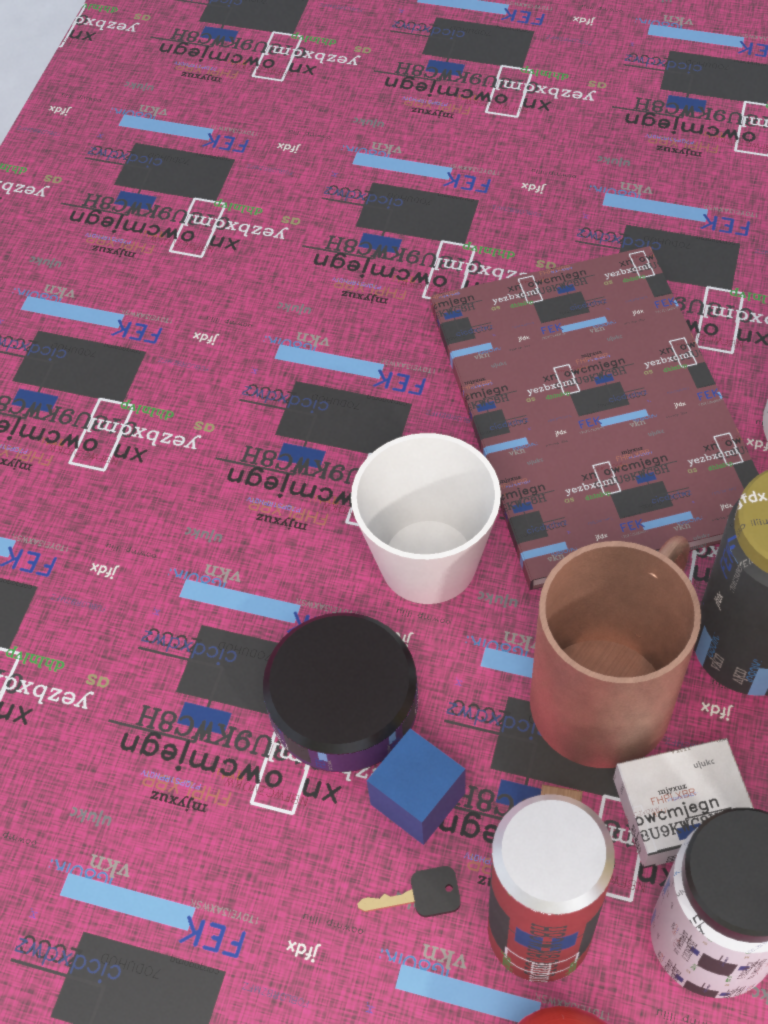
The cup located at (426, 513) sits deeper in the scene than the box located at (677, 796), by 11 cm.
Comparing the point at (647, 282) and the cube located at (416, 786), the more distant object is the point at (647, 282).
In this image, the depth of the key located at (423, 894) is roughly 71 cm.
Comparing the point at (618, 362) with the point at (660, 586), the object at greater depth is the point at (618, 362).
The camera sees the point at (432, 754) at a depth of 72 cm.
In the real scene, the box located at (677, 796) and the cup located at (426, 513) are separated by 23 cm, point to point.
